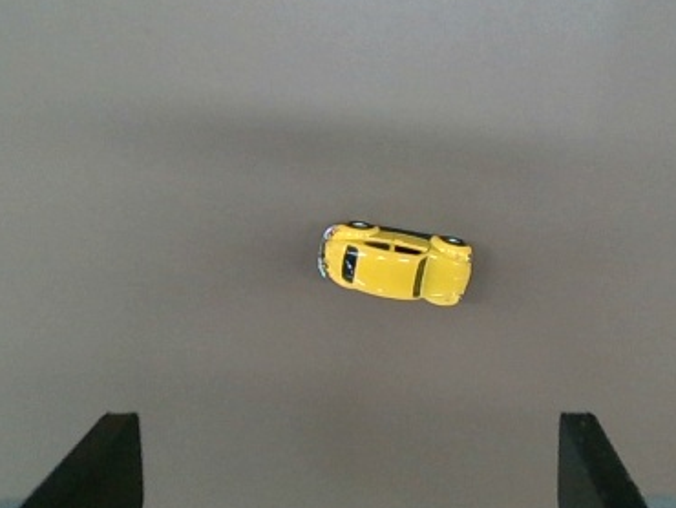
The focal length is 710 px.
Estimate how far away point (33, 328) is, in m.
0.539
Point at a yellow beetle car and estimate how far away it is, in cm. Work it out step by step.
Pixel: (395, 262)
Edge pixels: (320, 252), (469, 276)
Apparent size = √((469 - 320)² + (276 - 252)²) = 151 px
True size ≈ 10.8 cm
Distance = focal length · true size / apparent size = 710 · 10.8 / 151 = 50.8 cm
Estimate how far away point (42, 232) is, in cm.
52.4
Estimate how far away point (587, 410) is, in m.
0.548
